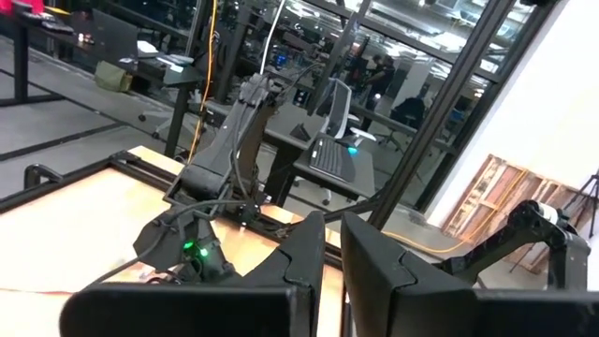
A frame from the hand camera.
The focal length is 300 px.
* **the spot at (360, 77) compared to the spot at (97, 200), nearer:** spot at (97, 200)
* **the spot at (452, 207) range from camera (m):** 3.52
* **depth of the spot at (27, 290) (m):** 0.49
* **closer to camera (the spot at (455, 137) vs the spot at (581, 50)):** spot at (581, 50)
